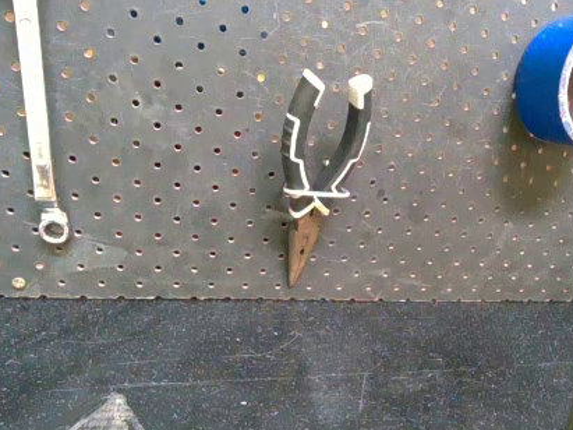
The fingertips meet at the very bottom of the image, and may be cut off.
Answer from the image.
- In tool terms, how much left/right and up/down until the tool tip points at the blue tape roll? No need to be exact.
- right by 13 centimetres, up by 6 centimetres
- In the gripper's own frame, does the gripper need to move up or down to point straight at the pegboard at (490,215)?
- down
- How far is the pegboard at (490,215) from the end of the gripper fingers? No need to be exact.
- 33 centimetres
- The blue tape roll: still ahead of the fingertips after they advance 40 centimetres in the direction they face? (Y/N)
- N
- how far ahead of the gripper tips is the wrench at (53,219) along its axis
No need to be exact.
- 19 centimetres
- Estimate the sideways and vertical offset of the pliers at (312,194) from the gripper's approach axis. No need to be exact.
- left by 3 centimetres, down by 3 centimetres
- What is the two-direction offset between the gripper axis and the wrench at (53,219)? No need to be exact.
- left by 20 centimetres, down by 4 centimetres
